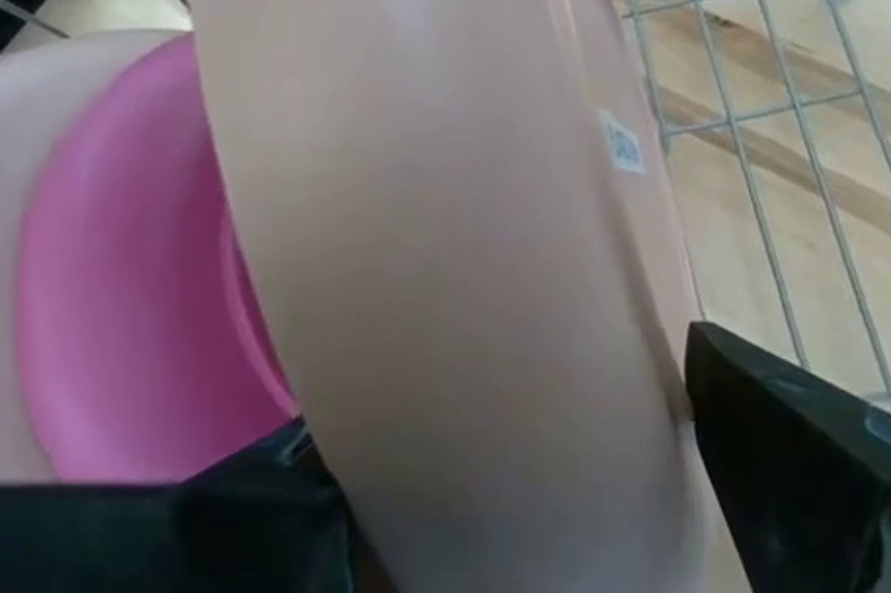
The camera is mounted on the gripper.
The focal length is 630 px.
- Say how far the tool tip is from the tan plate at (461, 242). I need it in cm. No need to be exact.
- About 5 cm.
